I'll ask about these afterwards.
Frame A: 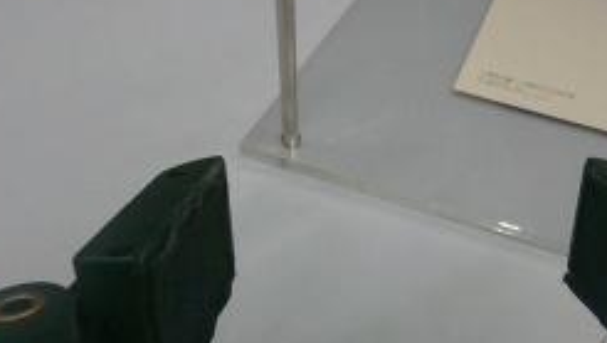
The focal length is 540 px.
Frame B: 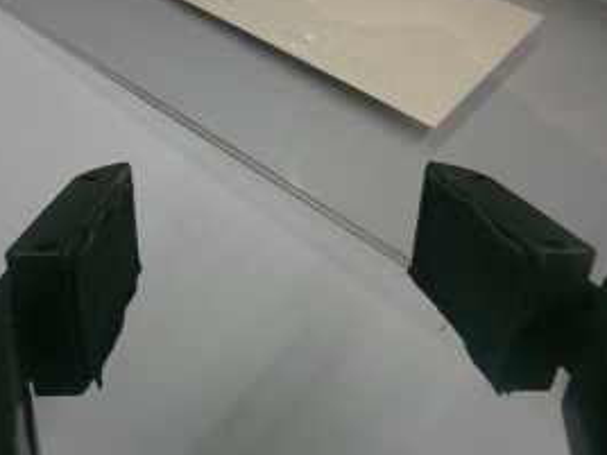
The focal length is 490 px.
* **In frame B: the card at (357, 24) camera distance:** 26.9cm
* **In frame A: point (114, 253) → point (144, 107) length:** 16.9cm
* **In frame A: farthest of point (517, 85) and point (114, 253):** point (517, 85)
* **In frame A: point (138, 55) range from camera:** 26.2cm
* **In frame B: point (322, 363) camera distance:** 14.6cm
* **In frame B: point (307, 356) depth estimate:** 14.7cm
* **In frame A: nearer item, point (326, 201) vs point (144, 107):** point (326, 201)
